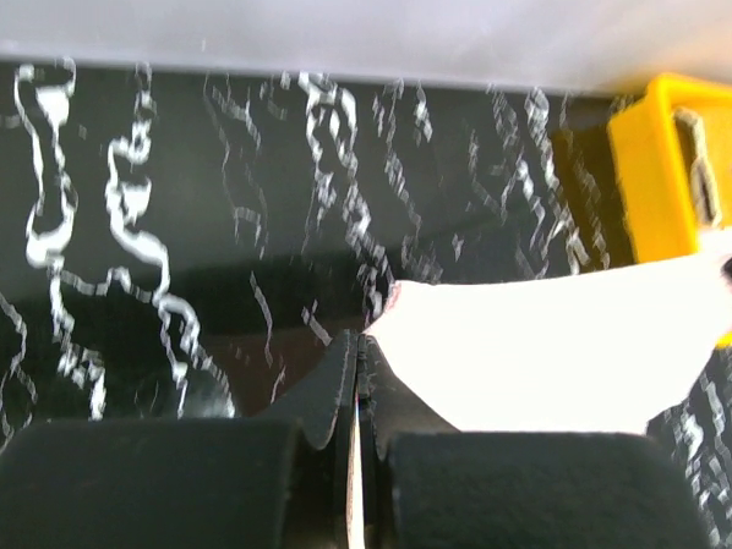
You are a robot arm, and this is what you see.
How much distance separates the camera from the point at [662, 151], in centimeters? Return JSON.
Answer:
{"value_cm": 42.4}
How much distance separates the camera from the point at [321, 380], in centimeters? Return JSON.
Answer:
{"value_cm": 10.1}
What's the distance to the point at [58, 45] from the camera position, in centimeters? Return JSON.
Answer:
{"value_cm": 24.8}
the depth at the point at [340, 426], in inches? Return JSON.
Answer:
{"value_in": 3.0}
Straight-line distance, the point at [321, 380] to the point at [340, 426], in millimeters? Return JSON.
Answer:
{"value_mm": 25}
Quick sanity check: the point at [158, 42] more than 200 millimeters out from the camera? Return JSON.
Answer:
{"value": true}
